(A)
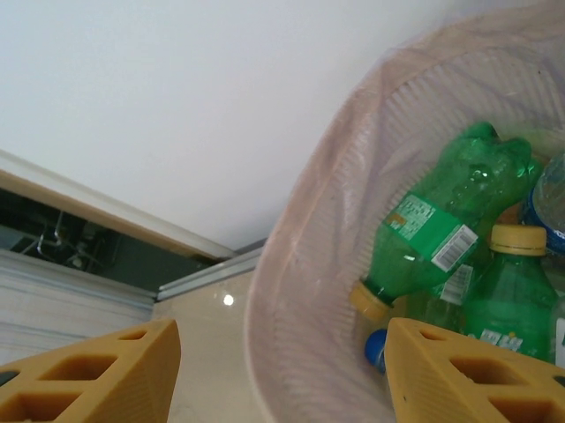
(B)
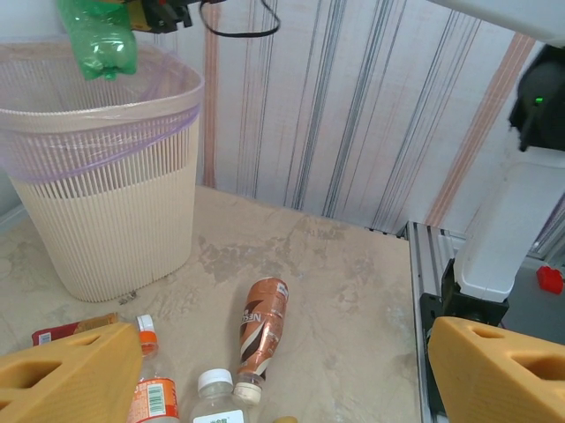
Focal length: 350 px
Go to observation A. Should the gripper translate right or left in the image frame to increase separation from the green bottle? left
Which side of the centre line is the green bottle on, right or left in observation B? left
